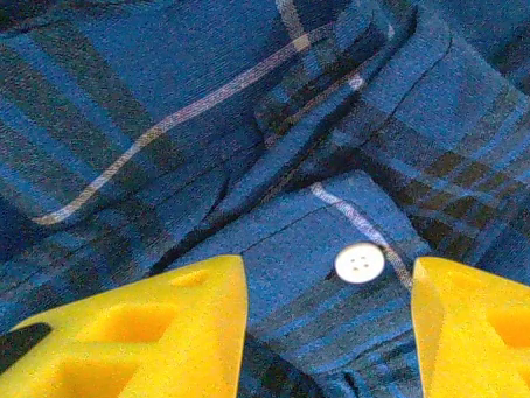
how far forward along the gripper's pointing direction is the white button at column 358, row 264 relative to the finger tips
Answer in centimetres. Answer in JSON.
=> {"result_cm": 1.7}
